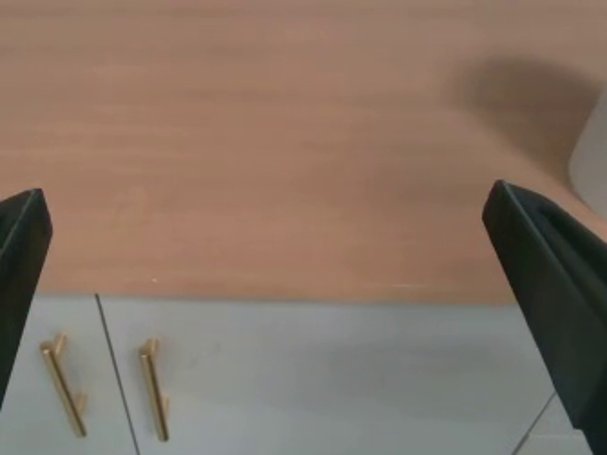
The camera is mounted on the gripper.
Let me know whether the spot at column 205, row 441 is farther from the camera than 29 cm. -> Yes
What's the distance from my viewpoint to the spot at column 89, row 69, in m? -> 0.573 m
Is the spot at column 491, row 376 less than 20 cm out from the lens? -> No
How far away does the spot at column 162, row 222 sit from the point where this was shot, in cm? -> 41.8 cm
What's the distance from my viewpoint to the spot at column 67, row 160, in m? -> 0.464 m
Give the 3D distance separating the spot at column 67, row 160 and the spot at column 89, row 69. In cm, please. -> 15.2 cm
